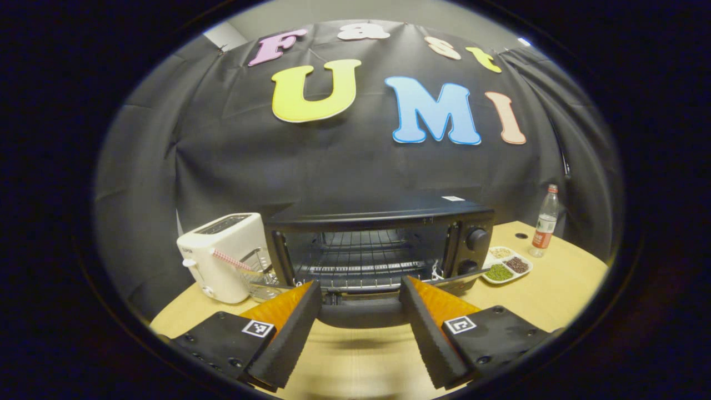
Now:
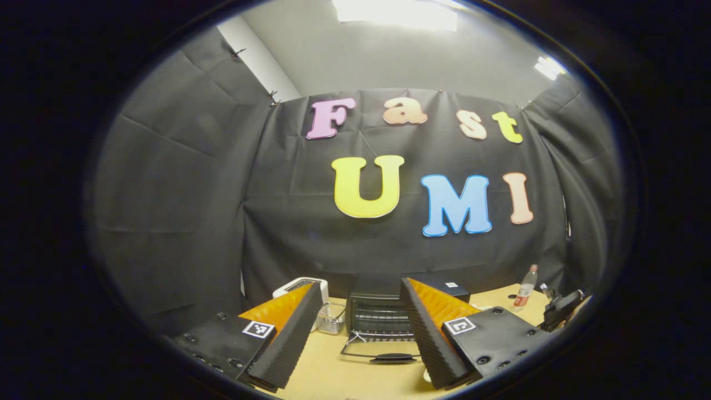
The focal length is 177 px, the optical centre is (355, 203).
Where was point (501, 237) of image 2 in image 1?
[494, 155]
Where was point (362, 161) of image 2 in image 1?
[309, 68]
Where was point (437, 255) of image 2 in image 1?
[417, 170]
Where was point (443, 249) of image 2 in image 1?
[423, 161]
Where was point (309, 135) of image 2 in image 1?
[251, 63]
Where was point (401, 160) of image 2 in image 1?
[357, 62]
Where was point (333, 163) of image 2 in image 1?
[274, 76]
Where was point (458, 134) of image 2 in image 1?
[428, 50]
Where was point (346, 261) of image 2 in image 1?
[290, 186]
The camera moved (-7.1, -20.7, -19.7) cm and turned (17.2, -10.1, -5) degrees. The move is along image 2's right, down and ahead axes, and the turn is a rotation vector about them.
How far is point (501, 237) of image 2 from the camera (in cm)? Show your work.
In image 1: (494, 155)
Lens distortion: too large to triangulate
Depth by eye ≈ 65.6 cm
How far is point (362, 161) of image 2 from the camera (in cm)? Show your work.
In image 1: (309, 68)
Lens distortion: too large to triangulate
Depth by eye ≈ 86.0 cm
